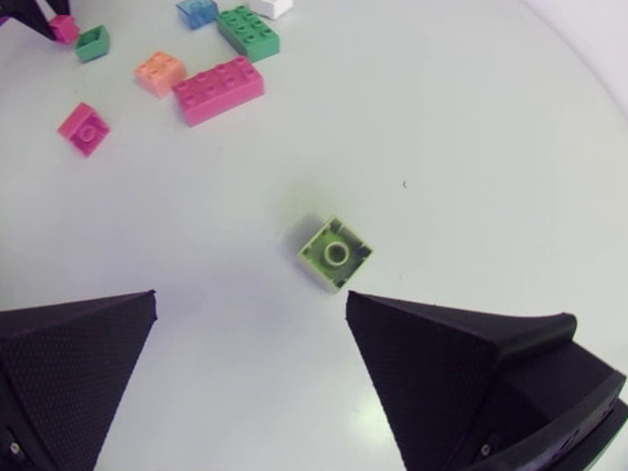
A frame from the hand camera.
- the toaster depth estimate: no toaster in view
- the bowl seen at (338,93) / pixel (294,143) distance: bowl not visible
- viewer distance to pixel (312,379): 171 millimetres
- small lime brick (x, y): (334,252)
